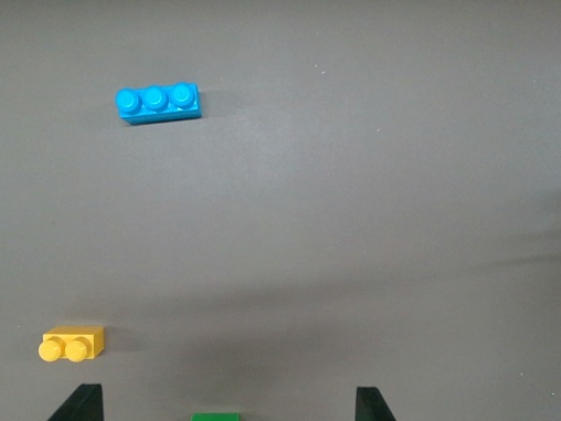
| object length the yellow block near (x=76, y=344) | 3 inches. |
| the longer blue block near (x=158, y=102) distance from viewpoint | 19 inches. |
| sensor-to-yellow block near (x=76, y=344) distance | 20 inches. |
